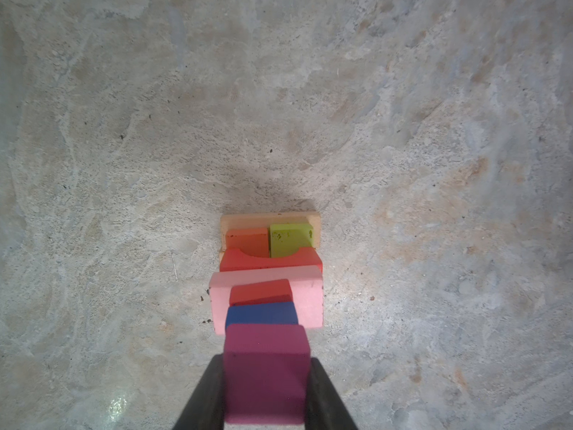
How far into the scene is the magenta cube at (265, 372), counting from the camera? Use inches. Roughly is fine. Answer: 3 inches.
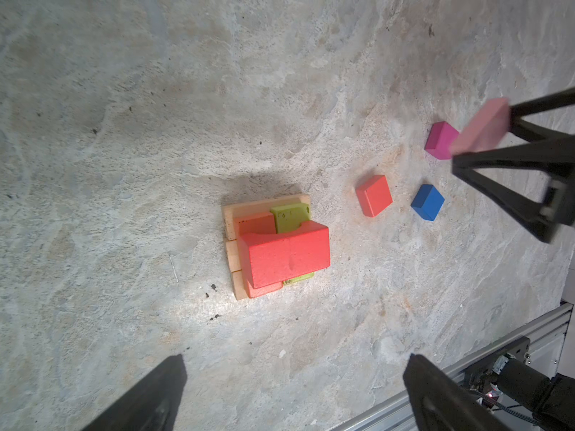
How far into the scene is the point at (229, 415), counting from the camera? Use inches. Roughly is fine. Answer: 9 inches.
